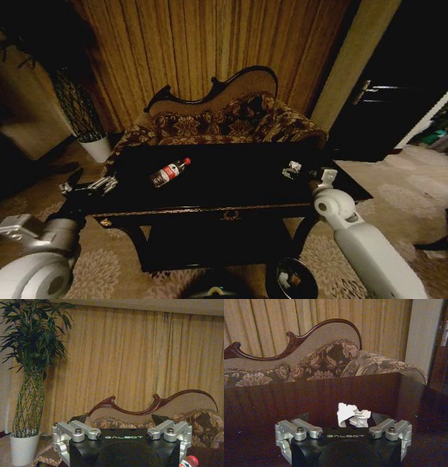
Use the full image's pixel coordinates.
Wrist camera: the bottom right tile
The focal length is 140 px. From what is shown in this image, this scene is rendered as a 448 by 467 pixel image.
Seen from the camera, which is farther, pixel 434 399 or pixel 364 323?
pixel 364 323

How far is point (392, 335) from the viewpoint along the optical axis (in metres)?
2.208

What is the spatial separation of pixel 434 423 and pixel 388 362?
32.00 inches

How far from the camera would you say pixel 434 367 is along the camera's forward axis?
1476 mm

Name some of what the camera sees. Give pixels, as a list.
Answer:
- white wad [345, 411]

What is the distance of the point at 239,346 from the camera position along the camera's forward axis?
56.77 inches

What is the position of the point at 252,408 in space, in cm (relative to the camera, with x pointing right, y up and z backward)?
(-18.7, -5.5, -30.9)

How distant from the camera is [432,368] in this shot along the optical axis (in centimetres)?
149.6

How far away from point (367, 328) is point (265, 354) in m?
1.573

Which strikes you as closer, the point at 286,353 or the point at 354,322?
the point at 286,353

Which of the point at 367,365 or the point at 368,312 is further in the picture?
the point at 368,312

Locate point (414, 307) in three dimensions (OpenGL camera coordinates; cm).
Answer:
(99.1, 95.2, -168.5)

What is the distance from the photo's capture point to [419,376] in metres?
0.885

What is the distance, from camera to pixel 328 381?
44.0 cm

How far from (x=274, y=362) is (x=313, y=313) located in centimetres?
91.9

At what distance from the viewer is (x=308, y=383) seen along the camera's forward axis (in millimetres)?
429

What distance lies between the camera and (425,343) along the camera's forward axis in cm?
156.6

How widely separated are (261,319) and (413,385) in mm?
2056
